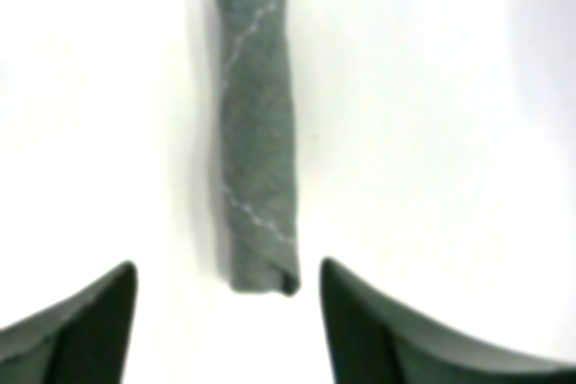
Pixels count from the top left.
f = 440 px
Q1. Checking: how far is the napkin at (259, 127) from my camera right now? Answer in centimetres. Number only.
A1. 31.2

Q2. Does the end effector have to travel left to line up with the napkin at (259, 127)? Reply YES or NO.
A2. NO

